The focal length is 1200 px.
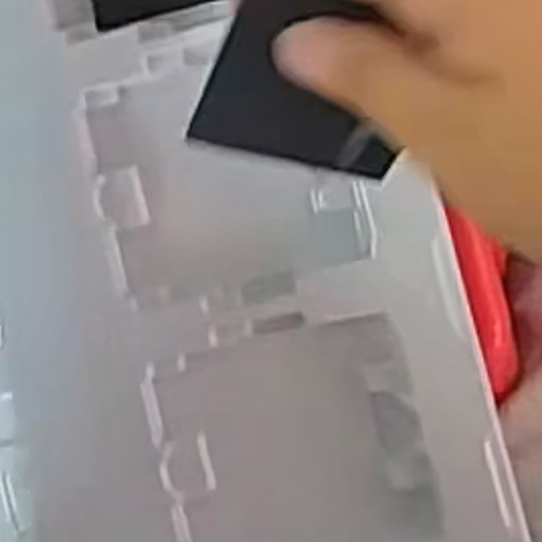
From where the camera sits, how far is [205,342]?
1.426ft

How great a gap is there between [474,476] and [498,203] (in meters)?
0.180

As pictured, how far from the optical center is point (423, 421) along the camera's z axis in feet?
1.396

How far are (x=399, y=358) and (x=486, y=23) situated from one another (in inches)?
7.22

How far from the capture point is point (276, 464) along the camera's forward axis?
1.448 ft

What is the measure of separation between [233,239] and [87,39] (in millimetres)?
89

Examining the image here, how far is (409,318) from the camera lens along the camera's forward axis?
0.422 m

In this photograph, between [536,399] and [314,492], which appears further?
[536,399]

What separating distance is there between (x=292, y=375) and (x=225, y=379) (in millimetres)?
24

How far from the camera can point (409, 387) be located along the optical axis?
42.5cm

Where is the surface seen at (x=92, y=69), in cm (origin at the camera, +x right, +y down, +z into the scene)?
(-6.4, -7.2, 42.6)

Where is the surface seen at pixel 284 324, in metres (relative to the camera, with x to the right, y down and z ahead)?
(0.004, 0.019, 0.432)

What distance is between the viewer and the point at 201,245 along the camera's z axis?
16.97 inches

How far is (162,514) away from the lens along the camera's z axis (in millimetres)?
442

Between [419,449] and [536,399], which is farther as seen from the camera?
[536,399]

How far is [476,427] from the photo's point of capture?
1.397 ft

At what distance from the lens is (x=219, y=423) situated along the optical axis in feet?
1.446

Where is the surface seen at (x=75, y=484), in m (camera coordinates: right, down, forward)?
(-0.071, 0.077, 0.439)

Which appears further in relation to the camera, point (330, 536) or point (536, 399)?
point (536, 399)

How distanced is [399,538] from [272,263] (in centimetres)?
10.4

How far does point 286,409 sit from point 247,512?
0.040 m
